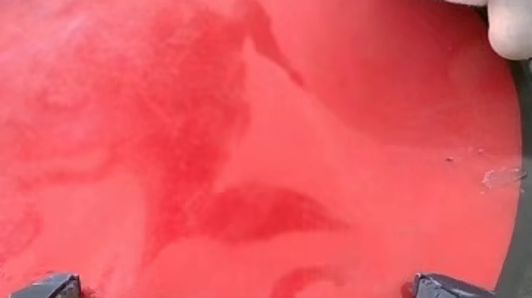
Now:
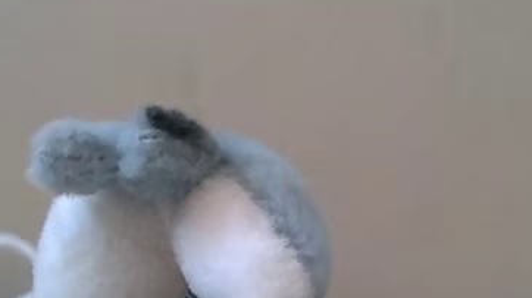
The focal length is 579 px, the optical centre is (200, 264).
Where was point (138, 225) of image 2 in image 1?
out of view
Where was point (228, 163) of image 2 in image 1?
out of view
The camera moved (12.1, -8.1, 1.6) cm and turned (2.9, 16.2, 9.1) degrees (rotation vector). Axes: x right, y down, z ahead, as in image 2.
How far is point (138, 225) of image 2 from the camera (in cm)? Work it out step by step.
Same point in image 1: out of view, so can't triangulate
Depth: about 11.2 cm
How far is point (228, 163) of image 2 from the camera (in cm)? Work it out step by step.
Same point in image 1: out of view, so can't triangulate
Depth: about 11.3 cm
